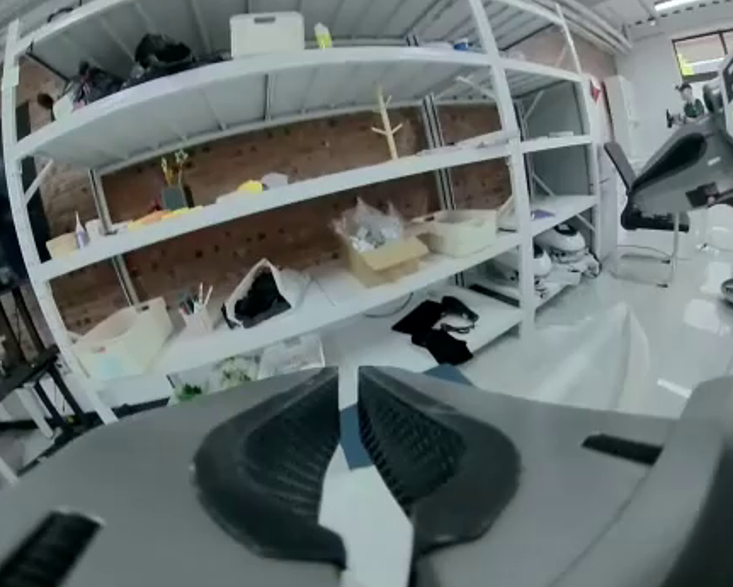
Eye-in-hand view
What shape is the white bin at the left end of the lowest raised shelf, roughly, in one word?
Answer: Rectangular
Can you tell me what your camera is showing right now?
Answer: Past my dark gripper fingers, I can see a large white shelf rack holding boxes, bins and assorted items against a brick wall, with a chair and a person in the background on the right.
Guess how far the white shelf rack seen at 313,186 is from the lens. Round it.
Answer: 28 inches.
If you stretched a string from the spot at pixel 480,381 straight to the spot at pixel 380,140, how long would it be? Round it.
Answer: 54 inches.
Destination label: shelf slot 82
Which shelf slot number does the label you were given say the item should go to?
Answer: The item should go to shelf slot 82.
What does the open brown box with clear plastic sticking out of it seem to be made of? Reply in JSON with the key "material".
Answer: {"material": "cardboard"}
